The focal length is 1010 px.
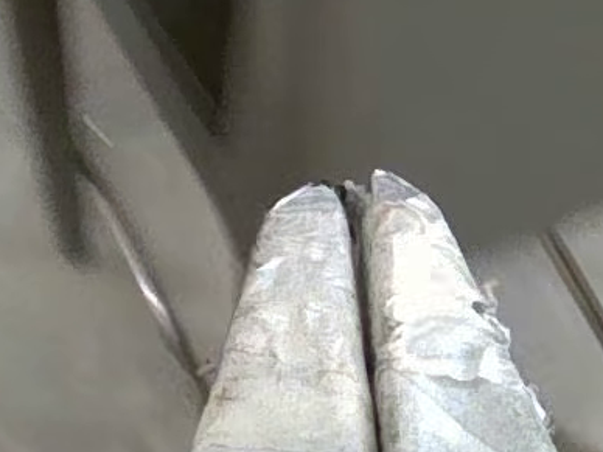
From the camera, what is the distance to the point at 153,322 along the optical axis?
926mm

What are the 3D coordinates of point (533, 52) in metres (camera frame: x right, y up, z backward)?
(0.056, 0.042, -0.249)

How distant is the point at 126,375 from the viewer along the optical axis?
889 mm

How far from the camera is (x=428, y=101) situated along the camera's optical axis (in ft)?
0.809

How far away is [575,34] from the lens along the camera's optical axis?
250 millimetres

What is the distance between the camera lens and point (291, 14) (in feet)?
0.716

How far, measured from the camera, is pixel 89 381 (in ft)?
2.892

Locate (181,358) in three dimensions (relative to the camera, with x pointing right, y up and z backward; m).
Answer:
(-0.108, -0.119, -0.903)

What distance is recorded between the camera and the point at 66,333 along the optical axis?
0.911 m

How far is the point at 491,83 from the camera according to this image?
0.252 m

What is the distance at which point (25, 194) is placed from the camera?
3.301 feet
